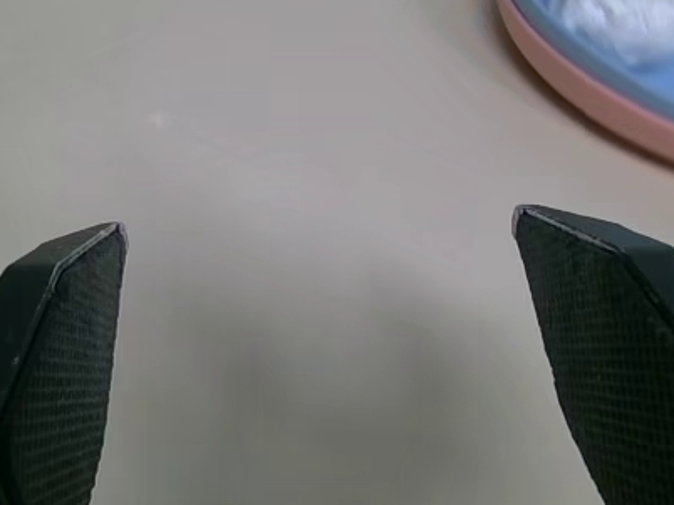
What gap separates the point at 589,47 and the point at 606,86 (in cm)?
1.5

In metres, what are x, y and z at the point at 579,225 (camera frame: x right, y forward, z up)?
(0.031, 0.091, 0.004)

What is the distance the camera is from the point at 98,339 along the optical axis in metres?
0.083

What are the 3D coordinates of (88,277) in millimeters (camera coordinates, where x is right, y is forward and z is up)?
(-31, 81, -3)

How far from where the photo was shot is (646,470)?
0.245ft

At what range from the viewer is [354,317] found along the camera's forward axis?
6.69 inches

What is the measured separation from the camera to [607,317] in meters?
0.081

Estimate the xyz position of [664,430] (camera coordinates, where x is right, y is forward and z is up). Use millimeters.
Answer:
(32, 72, -18)

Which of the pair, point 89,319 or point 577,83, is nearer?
point 89,319

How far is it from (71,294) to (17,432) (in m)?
0.019

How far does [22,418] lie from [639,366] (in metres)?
0.063

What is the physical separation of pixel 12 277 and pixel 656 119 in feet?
0.760

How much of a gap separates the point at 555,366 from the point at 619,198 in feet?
0.534

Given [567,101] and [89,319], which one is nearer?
[89,319]

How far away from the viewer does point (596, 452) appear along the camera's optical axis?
0.278 feet

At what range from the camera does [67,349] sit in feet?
0.233

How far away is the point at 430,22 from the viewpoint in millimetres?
292

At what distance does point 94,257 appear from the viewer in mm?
84

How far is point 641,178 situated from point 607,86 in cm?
3.5

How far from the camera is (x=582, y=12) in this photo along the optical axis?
0.264 meters
